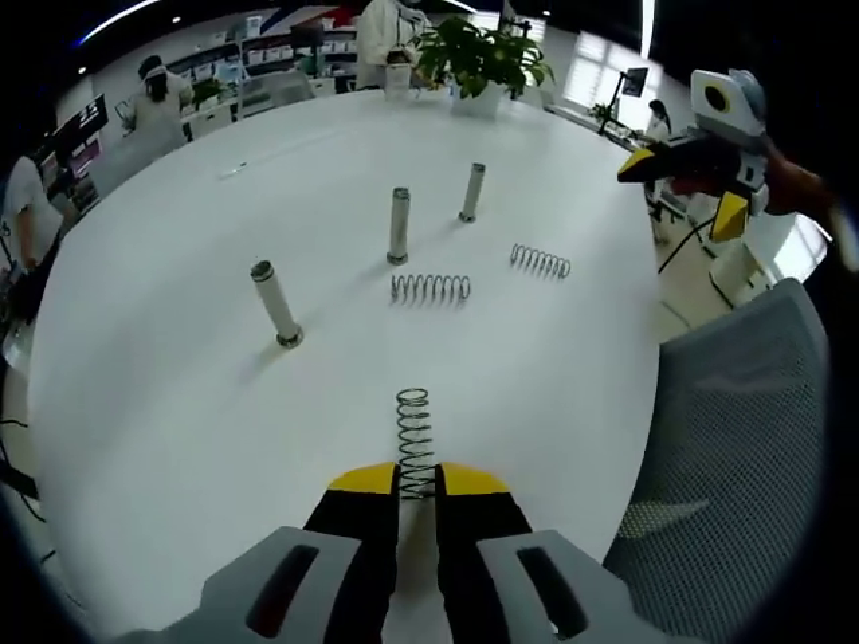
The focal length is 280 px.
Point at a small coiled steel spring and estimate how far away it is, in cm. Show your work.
Location: (407, 287)
Opposite edges: (391, 288), (470, 288)
Size in pixels = 470 - 391 = 79 px
Actual size: about 5.7 cm
Depth = focal length * actual size / size in pixels = 280 * 5.7 / 79 = 20.2 cm
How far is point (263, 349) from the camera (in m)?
0.155
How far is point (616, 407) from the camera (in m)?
0.156
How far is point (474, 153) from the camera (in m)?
0.392
